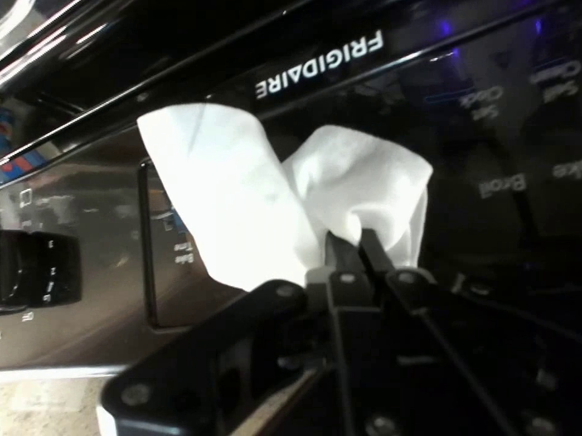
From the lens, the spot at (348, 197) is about 6.5 in away.
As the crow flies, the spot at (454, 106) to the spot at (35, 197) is 11.0 in.
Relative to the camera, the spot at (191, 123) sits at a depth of 6.8 in.
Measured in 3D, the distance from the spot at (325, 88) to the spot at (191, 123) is 2.4 in.
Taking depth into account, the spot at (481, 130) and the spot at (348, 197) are 2.0 in apart.
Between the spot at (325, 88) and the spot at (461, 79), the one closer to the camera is the spot at (461, 79).
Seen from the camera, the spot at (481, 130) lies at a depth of 6.3 in.
